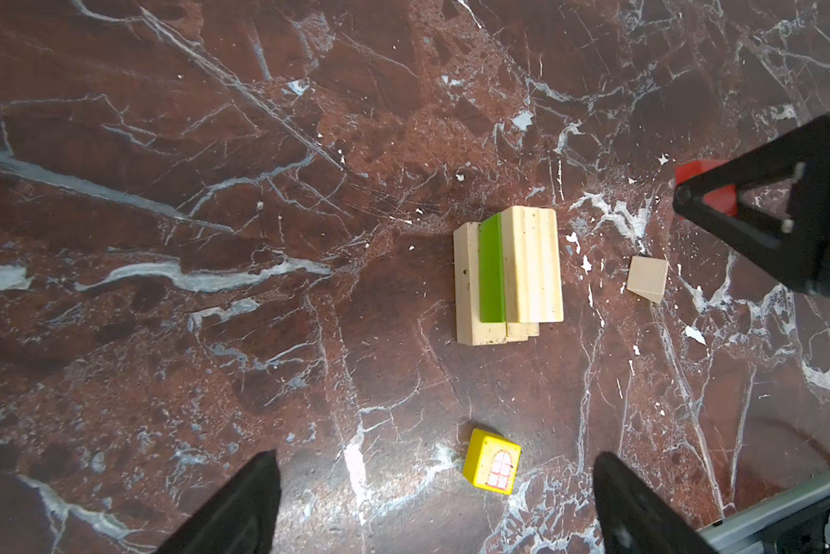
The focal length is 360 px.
Tearing strips off a print of this image starting at its top, which of the yellow cube near (x=491, y=462) or the red cube near (x=722, y=200) is torn away first?
The red cube
In a pixel editor, which arrow, right or left, would you hold to drag a marker placed on the red cube near (x=722, y=200) over to the yellow cube near (x=491, y=462)?
Left
Going left to right through the image, is the red cube near (x=722, y=200) the first of the red cube near (x=722, y=200) and the yellow cube near (x=491, y=462) you would count?
No
